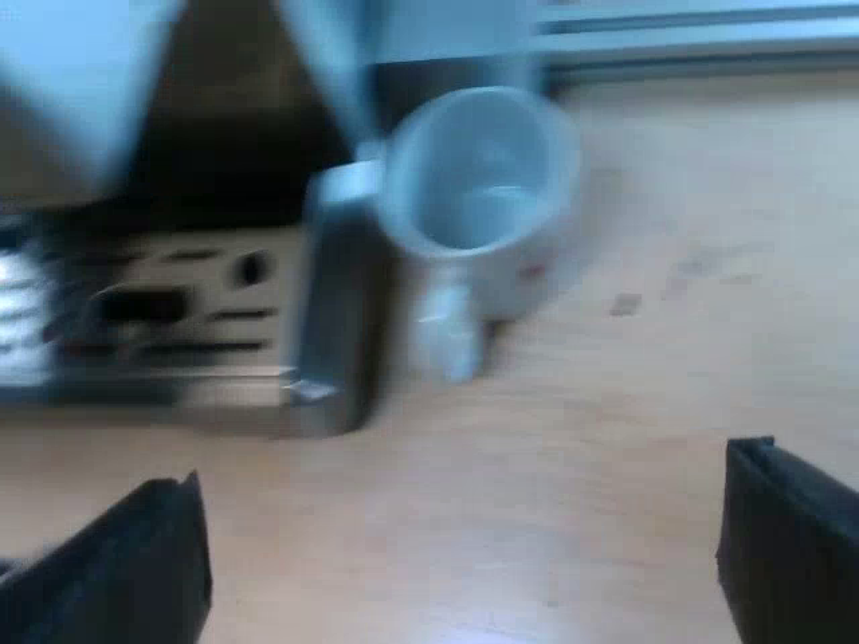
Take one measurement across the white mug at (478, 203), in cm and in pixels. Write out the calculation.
Actual size ~ 14.5 cm
Edge pixels: (478, 87), (478, 370)
Size in the image = 370 - 87 = 283 px
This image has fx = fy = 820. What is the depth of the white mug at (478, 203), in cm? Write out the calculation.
Depth = focal length * actual size / size in the image = 820 * 14.5 / 283 = 42.0 cm
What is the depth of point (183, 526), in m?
0.10
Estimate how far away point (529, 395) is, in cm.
42.5
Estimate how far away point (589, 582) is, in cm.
39.3
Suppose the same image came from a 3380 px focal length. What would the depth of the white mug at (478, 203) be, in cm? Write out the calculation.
Depth = focal length * actual size / size in the image = 3380 * 14.5 / 283 = 173.2 cm
